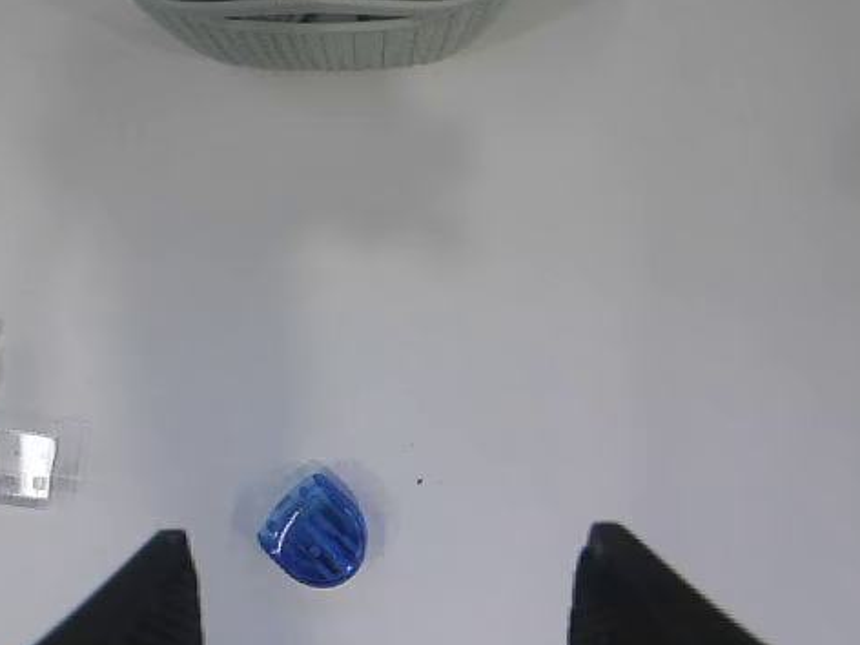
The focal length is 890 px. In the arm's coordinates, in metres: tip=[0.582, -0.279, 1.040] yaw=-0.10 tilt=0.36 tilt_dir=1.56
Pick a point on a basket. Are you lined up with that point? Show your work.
Basket: pixel (398, 33)
Where the gripper would land: (388, 388)
Offset right in the picture ≈ 0.004 m
Offset up in the picture ≈ 0.124 m
Picture right, in the arm's axes = (cos(yaw), sin(yaw)) = (cos(-0.10), sin(-0.10)) = (0.995, -0.100)
Picture up, in the arm's axes = (-sin(yaw), cos(yaw)) = (0.100, 0.995)
Move = offset right · picture right + offset up · picture up = 0.004 · (0.995, -0.100) + 0.124 · (0.100, 0.995) = (0.016, 0.123) m
Goal = tip + move = (0.582, -0.279) + (0.016, 0.123) = (0.598, -0.156) m
Distance to move = √(0.016² + 0.123²) = 0.124 m
Lined up (within 0.02 m)? 0.124 ≥ 0.02, so no
